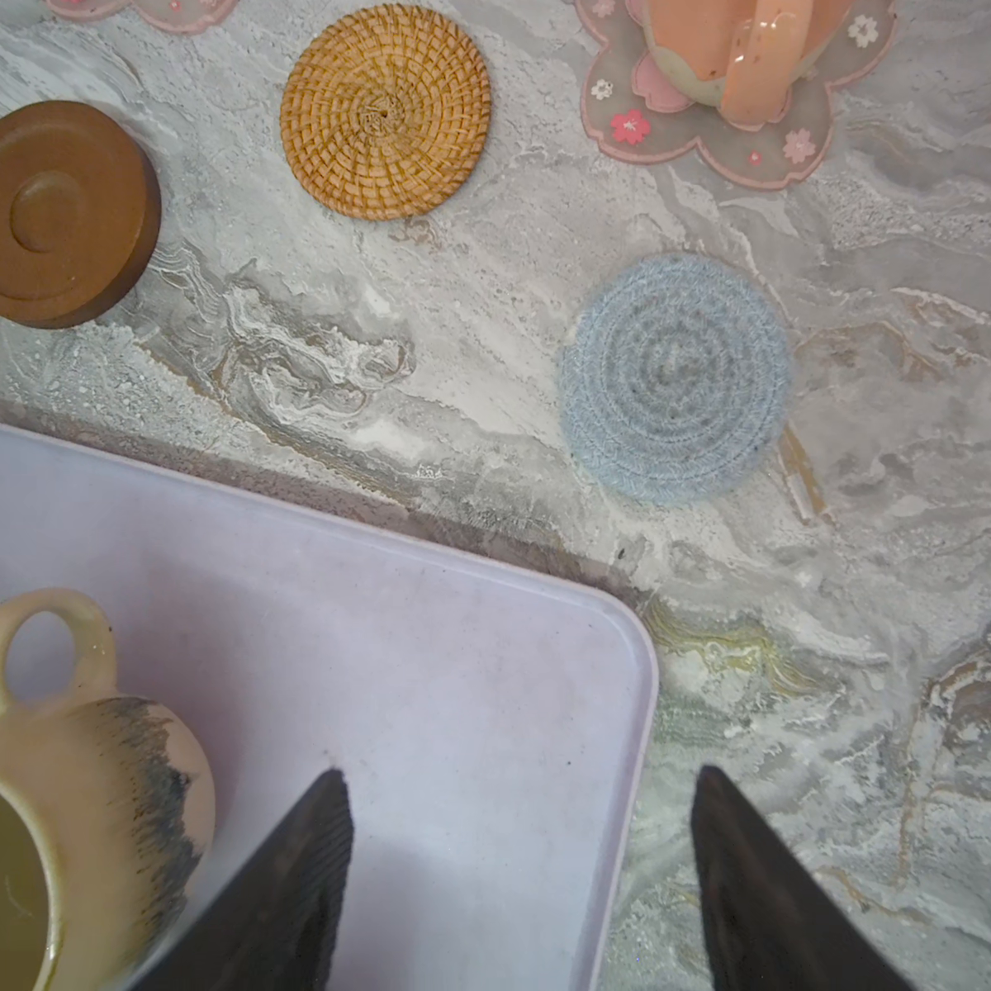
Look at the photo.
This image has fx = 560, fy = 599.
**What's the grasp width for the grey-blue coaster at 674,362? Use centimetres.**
I'd say 9.9 cm.

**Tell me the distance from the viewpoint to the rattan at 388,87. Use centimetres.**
I'd estimate 28.0 cm.

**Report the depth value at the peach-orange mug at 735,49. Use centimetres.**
The depth is 20.6 cm.

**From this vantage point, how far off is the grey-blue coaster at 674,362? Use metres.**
Maybe 0.254 m.

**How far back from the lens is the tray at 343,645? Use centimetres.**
25.4 cm from the camera.

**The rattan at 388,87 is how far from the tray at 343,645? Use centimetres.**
I get 25.6 cm.

